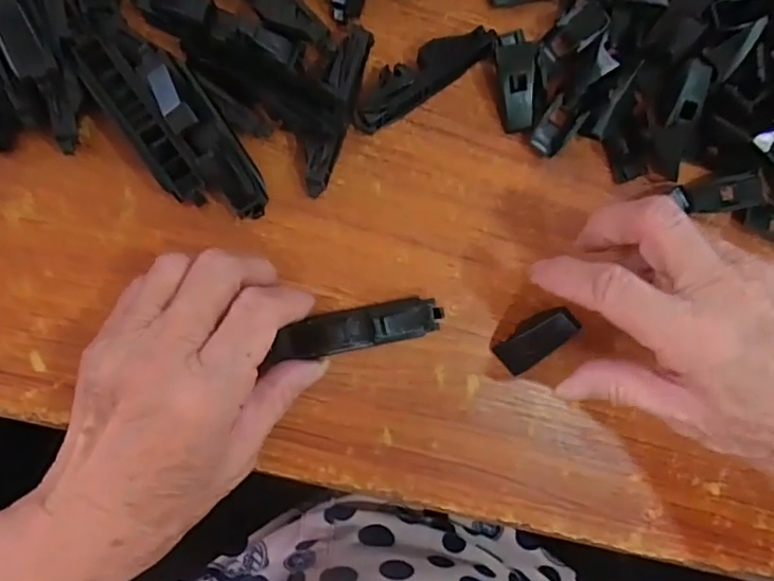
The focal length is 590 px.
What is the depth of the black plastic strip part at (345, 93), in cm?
27.5
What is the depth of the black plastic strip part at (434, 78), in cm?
28.7
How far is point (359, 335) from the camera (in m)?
0.273
